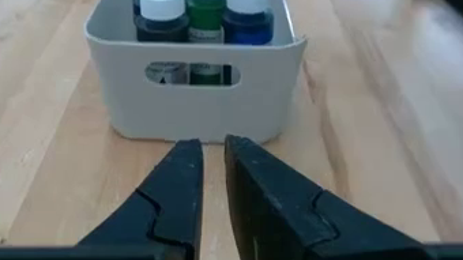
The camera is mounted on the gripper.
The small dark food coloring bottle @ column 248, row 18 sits 7 inches from the gripper's fingertips.
